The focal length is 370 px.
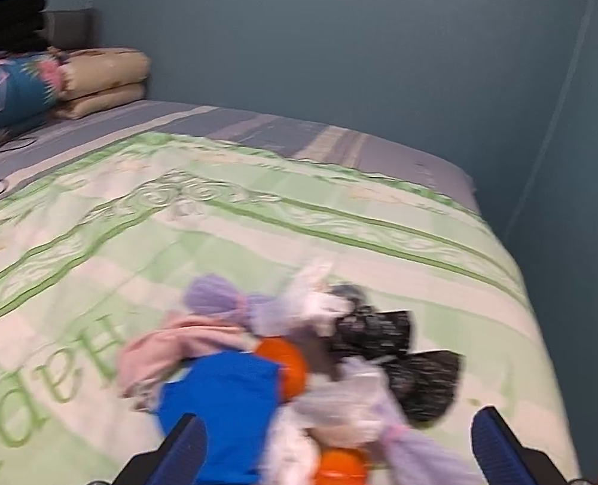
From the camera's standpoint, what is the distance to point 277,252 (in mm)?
496

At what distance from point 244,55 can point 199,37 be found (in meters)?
0.303

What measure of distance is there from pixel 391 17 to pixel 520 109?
71.4 centimetres

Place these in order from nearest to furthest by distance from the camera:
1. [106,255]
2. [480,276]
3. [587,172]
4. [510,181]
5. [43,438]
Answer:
[43,438] < [106,255] < [480,276] < [587,172] < [510,181]

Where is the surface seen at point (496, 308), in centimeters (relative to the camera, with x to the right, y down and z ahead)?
(25.5, 7.8, 42.3)

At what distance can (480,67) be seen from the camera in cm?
138.6

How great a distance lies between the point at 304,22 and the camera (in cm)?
154.7

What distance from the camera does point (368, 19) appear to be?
1457mm

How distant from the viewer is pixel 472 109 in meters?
1.476

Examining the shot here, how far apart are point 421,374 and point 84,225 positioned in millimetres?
503

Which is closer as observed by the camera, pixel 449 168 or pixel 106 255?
pixel 106 255

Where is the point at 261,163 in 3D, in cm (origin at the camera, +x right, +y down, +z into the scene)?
(-8.5, -17.9, 81.3)

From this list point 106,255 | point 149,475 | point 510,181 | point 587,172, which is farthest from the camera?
point 510,181

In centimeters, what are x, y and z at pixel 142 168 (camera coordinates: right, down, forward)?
(-32.8, -16.6, 71.8)

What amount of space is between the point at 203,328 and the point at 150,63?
2.070 meters

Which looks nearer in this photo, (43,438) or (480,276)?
(43,438)

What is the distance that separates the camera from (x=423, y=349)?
0.352m

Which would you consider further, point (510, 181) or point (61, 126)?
point (510, 181)

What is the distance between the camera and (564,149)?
3.920 ft

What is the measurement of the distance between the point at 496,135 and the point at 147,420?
1.728 m

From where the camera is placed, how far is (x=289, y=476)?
0.608 feet

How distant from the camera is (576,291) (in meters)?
0.860

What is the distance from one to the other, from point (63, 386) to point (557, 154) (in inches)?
67.61
